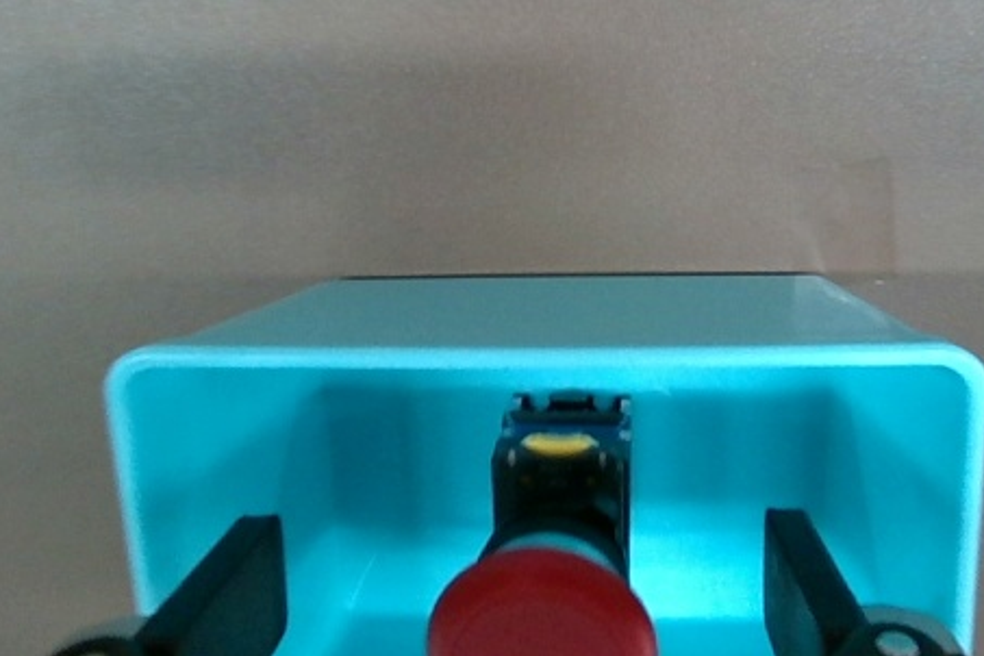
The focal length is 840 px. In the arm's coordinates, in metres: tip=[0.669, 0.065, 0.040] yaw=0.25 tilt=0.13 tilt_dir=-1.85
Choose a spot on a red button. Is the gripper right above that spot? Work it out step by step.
Red button: at (541, 639)
Going straight down, the gripper lands at: (527, 534)
Gap right in the image ≈ 0.007 m
Gap up in the image ≈ 0.001 m
Image right, in the arm's axes = (cos(yaw), sin(yaw)) = (cos(0.25), sin(0.25)) = (0.969, 0.247)
Image up, in the arm's axes = (-sin(yaw), cos(yaw)) = (-0.247, 0.969)
Move = gap right * image right + gap up * image up = 0.007 * (0.969, 0.247) + 0.001 * (-0.247, 0.969) = (0.007, 0.003) m
Goal = tip + move = (0.669, 0.065) + (0.007, 0.003) = (0.676, 0.068) m
Length of the move = sqrt(0.007^2 + 0.003^2) = 0.008 m
Lined up (within 0.02 m)? 0.008 < 0.02, so yes
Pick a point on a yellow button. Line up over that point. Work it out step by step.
Yellow button: at (541, 444)
Going straight down, the gripper lands at: (527, 534)
Gap right in the image ≈ 0.004 m
Gap up in the image ≈ 0.019 m
Image right, in the arm's axes = (cos(yaw), sin(yaw)) = (cos(0.25), sin(0.25)) = (0.969, 0.247)
Image up, in the arm's axes = (-sin(yaw), cos(yaw)) = (-0.247, 0.969)
Move = gap right * image right + gap up * image up = 0.004 * (0.969, 0.247) + 0.019 * (-0.247, 0.969) = (-0.001, 0.019) m
Goal = tip + move = (0.669, 0.065) + (-0.001, 0.019) = (0.668, 0.084) m
Length of the move = sqrt((-0.001)^2 + 0.019^2) = 0.019 m
Already lined up (within 0.02 m)? 0.019 < 0.02, so yes
